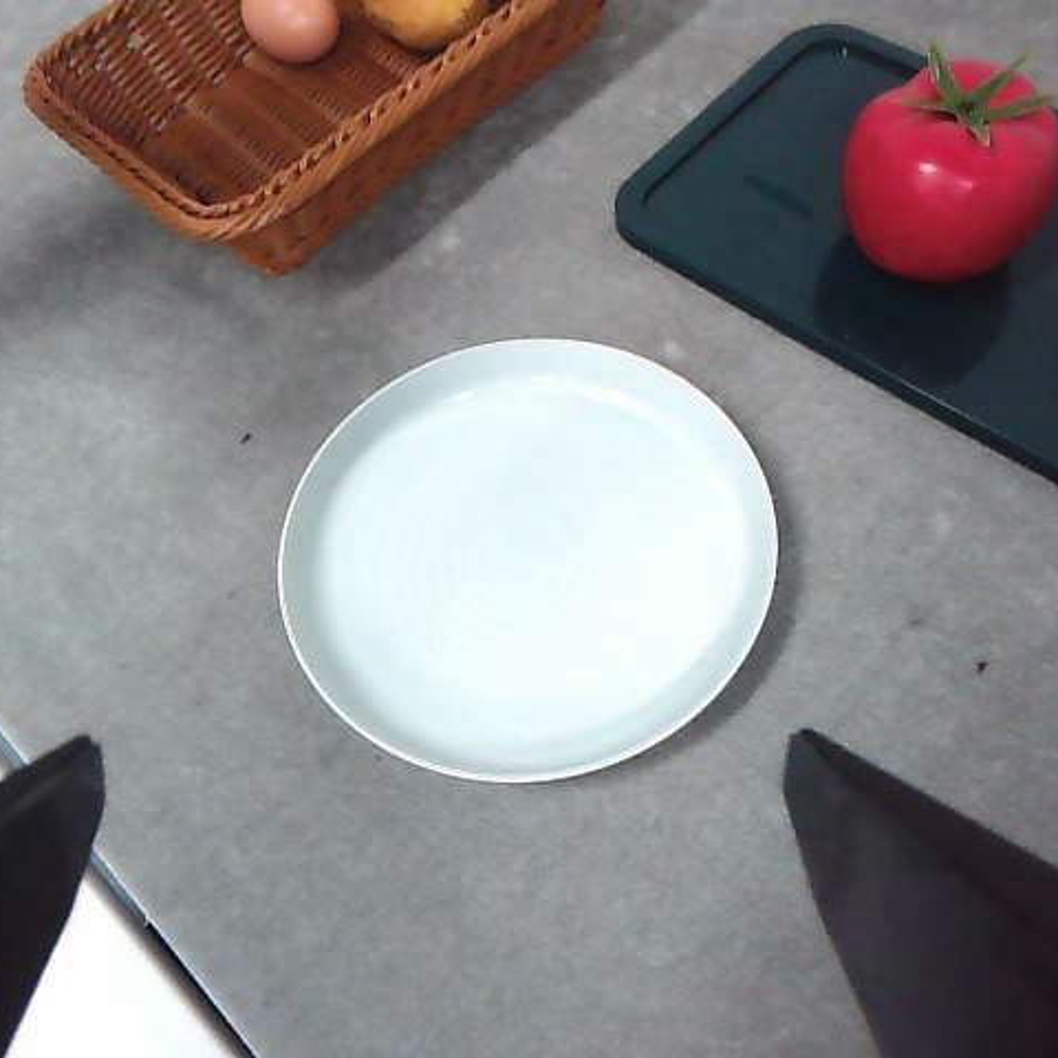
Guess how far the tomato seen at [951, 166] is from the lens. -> 353 mm
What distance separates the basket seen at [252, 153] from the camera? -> 526 mm
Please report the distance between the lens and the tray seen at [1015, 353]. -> 383 mm
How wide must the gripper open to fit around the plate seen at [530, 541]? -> 185 mm
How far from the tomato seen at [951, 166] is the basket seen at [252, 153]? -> 337 mm
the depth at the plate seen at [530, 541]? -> 386 mm
